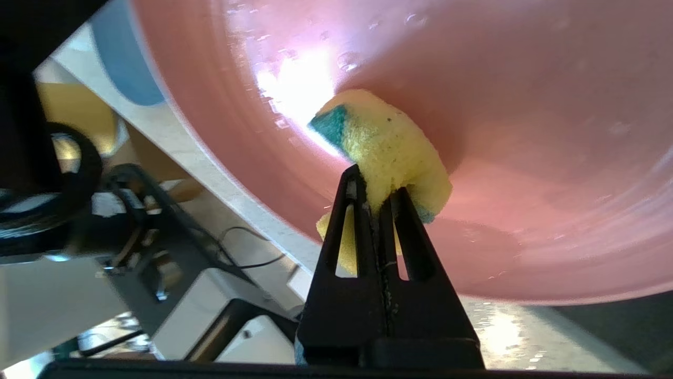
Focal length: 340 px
Point (x=123, y=231) or point (x=180, y=181): which one is nearer the camera?
=> point (x=123, y=231)
Out of point (x=87, y=321) and point (x=37, y=242), which is closer in?
=> point (x=37, y=242)
What's the distance from my viewpoint to point (x=55, y=289) in meters?
=> 1.37 m
How far off is point (x=102, y=342) from whoever took this picture in meters?
=> 1.76 m
i need the depth for point (x=162, y=238)
In meters, please.
=> 0.46 m
Quick check: how far is point (x=55, y=289) from point (x=180, y=181) in meters?
=> 0.64 m
